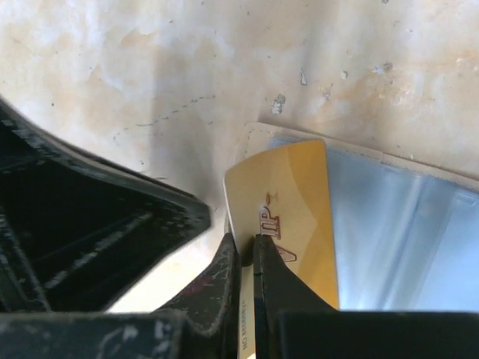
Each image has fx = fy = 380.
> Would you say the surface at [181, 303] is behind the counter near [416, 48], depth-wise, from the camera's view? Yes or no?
No.
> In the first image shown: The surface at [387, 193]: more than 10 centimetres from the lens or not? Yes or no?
Yes.
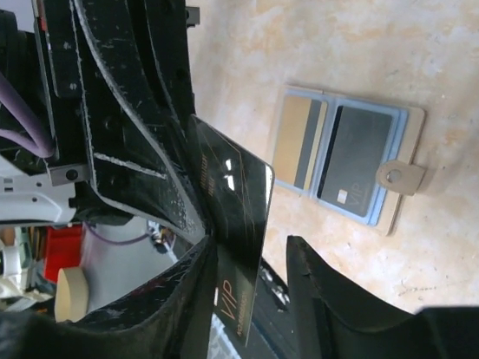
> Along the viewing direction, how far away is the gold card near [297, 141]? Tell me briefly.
37.6 centimetres from the camera.
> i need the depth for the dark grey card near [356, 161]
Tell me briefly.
Somewhere near 31.3 centimetres.
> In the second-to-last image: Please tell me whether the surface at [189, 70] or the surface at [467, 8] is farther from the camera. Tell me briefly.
The surface at [189, 70] is the more distant one.
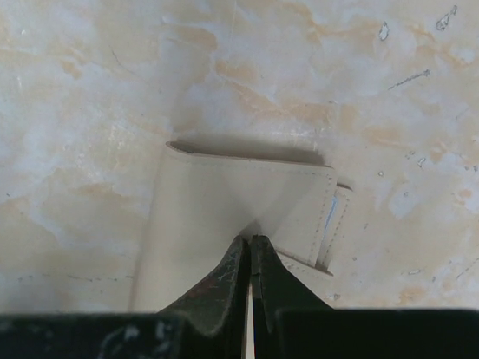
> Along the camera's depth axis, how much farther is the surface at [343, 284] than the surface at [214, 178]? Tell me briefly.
Just about 3.1 centimetres.
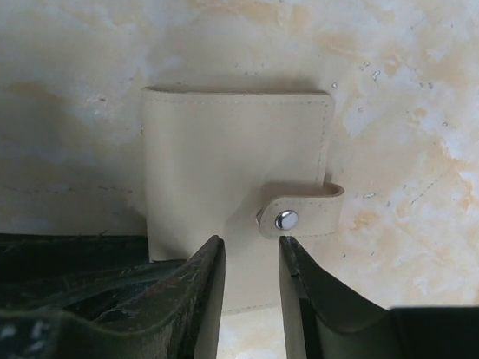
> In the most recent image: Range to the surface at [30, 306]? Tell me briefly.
Looks like 10.0 centimetres.
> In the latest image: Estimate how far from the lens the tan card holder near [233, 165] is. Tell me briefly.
Roughly 15.1 centimetres from the viewpoint.
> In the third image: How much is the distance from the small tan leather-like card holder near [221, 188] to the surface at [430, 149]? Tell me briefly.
I'd say 9.3 centimetres.
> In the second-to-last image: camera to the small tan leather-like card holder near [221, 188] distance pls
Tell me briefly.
15.2 centimetres.
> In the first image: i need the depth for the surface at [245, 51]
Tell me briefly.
I'd say 16.1 centimetres.
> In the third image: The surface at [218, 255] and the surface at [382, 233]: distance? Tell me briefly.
Around 7.7 centimetres.
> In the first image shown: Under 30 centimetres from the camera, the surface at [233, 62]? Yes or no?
Yes.
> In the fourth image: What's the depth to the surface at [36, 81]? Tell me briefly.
The camera is 14.1 centimetres from the surface at [36, 81].
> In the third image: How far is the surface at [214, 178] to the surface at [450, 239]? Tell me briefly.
About 12.1 centimetres apart.
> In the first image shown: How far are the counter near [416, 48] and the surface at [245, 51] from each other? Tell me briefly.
I get 6.8 centimetres.
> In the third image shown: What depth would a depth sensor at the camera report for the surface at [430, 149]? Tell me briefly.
It's about 15.9 centimetres away.
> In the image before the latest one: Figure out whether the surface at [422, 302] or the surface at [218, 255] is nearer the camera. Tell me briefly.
It's the surface at [218, 255].
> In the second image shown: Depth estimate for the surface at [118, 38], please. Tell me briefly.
The camera is 16.9 centimetres from the surface at [118, 38].
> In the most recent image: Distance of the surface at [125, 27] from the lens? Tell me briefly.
I'd estimate 13.8 centimetres.
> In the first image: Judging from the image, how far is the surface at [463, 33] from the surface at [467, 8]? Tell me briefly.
Somewhere around 0.8 centimetres.
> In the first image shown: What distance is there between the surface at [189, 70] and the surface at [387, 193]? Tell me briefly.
~10.4 centimetres
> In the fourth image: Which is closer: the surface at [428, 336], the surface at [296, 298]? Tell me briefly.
The surface at [428, 336] is nearer.
